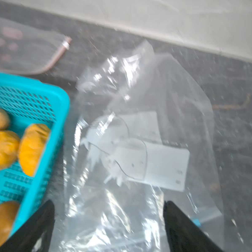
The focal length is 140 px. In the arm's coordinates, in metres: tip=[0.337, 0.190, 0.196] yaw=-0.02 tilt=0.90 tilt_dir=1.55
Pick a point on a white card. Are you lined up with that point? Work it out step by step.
White card: pixel (156, 166)
Going straight down, the gripper lands at: (112, 200)
Gap right in the picture ≈ 0.090 m
Gap up in the picture ≈ 0.059 m
Picture right, in the arm's axes = (cos(yaw), sin(yaw)) = (cos(-0.02), sin(-0.02)) = (1.000, -0.020)
Picture up, in the arm's axes = (-sin(yaw), cos(yaw)) = (0.020, 1.000)
Move = gap right × picture right + gap up × picture up = 0.090 × (1.000, -0.020) + 0.059 × (0.020, 1.000) = (0.091, 0.057) m
Goal = tip + move = (0.337, 0.190) + (0.091, 0.057) = (0.428, 0.247) m
Length of the move = √(0.091² + 0.057²) = 0.107 m
Lined up (within 0.02 m)? 0.107 ≥ 0.02, so no
